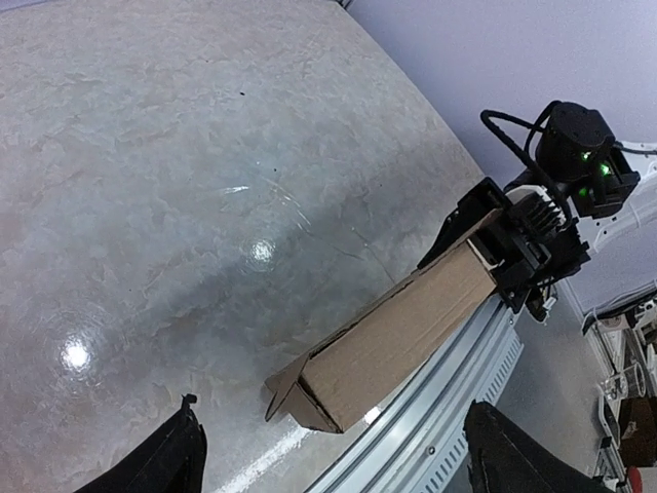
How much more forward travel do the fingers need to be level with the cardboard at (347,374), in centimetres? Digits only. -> 9.4
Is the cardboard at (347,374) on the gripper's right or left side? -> right
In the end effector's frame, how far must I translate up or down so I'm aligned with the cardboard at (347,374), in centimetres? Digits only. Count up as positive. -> -7.6
